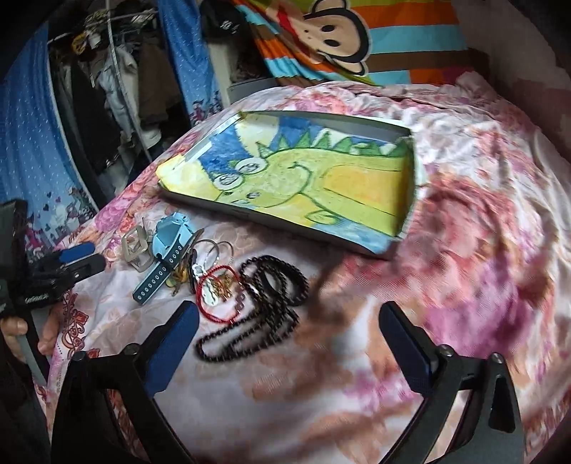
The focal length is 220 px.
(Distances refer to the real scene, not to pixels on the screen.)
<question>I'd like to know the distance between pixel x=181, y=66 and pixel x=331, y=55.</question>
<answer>90.7 centimetres</answer>
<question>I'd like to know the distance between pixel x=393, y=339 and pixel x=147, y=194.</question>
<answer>41.4 centimetres</answer>
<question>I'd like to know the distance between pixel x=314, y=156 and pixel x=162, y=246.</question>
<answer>24.5 centimetres</answer>
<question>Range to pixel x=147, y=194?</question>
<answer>33.6 centimetres</answer>
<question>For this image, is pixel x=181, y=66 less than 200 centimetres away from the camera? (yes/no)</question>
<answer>yes</answer>
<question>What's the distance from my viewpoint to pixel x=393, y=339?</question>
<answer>8.7 centimetres</answer>
